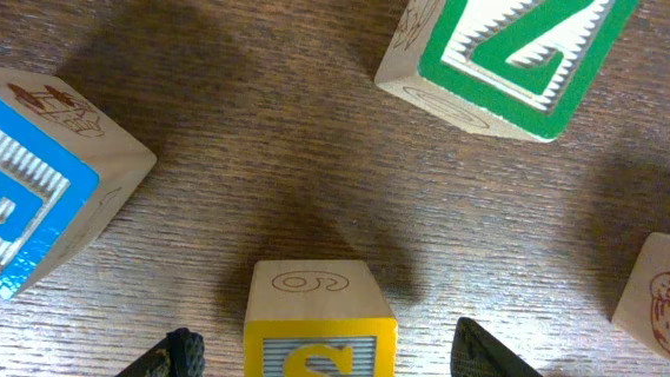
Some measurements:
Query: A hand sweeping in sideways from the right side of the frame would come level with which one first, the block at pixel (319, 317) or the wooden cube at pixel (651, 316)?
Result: the wooden cube
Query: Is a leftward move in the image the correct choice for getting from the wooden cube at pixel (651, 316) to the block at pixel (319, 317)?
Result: yes
